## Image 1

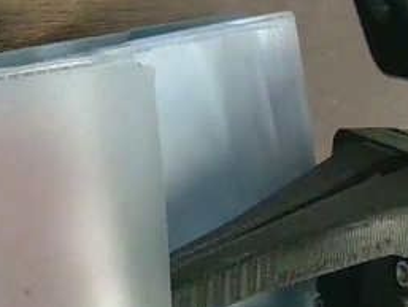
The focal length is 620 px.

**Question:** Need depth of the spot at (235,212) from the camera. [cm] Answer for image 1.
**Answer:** 16.4 centimetres

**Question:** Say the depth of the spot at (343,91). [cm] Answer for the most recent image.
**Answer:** 27.3 centimetres

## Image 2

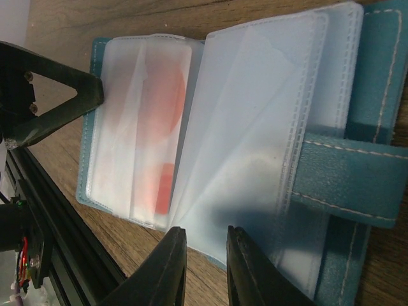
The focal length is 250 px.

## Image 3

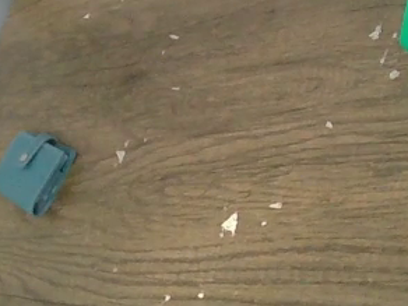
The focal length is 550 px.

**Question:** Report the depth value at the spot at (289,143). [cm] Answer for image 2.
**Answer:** 7.5 centimetres

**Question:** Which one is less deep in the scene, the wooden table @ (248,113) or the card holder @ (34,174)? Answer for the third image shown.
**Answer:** The wooden table

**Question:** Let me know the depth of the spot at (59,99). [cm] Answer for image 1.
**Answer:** 12.8 centimetres

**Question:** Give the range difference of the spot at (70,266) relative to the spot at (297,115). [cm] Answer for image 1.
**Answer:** -6.0 centimetres

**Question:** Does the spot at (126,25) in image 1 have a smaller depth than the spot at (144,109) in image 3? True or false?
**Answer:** True

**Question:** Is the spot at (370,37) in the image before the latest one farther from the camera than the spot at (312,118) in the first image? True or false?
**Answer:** False

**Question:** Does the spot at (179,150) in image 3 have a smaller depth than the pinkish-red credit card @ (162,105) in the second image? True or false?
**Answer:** False

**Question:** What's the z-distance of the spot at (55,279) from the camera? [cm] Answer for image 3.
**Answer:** 54.3 centimetres

